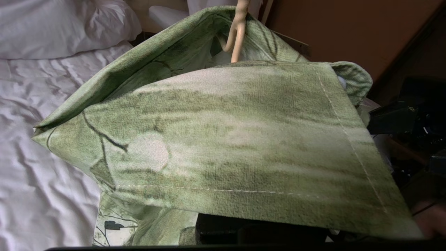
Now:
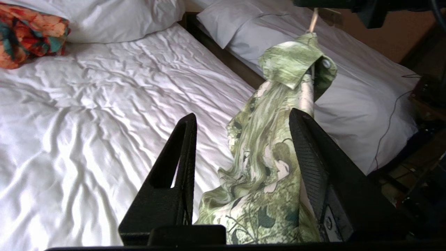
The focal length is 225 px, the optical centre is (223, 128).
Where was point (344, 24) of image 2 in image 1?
[312, 55]
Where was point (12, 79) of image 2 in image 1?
out of view
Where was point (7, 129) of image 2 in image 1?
out of view
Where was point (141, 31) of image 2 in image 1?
[69, 47]
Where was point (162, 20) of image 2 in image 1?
[102, 36]
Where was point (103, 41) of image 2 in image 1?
[6, 56]
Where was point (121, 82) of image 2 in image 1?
[11, 115]
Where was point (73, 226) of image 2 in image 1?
out of view
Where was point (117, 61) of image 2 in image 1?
[18, 84]
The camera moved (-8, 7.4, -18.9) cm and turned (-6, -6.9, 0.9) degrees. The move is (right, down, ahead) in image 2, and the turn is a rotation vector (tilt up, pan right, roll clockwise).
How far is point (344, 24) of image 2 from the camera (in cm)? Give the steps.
In image 1: (312, 55)
Lens distortion: small
Corrected for the turn = (312, 55) rotated by (6, 6.9, -0.9) degrees = (348, 21)
Disparity in x = 348 - 344 = 4 px, too small to triangulate
Estimated depth ≈ 226.8 cm
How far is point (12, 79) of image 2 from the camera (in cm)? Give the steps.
In image 1: out of view, so can't triangulate
Estimated depth ≈ 62.3 cm
